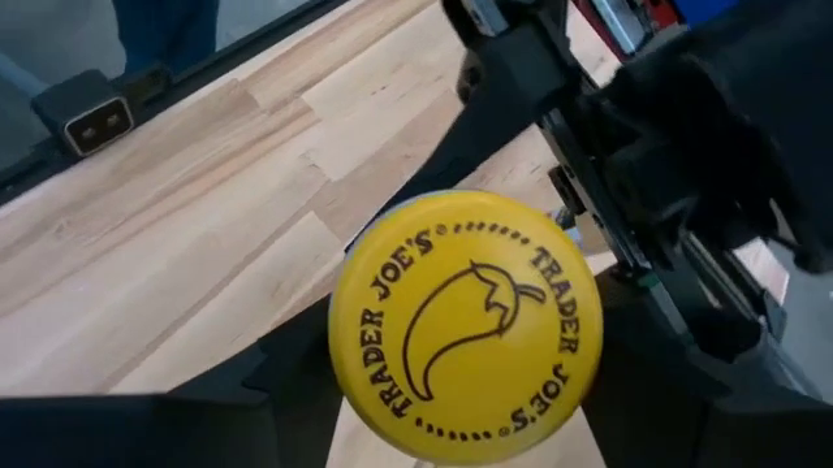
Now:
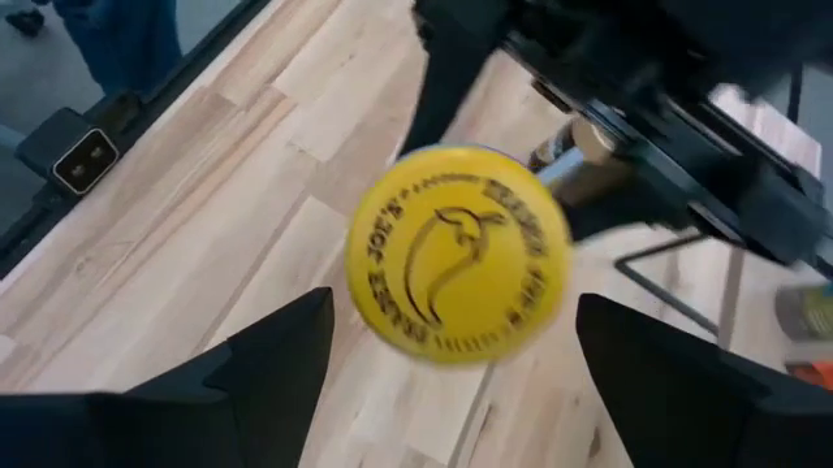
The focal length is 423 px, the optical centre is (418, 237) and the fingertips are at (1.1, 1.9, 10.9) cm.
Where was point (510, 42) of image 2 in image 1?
[549, 119]
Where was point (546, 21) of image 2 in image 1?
[596, 117]
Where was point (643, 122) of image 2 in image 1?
[657, 249]
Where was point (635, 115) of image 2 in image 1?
[653, 238]
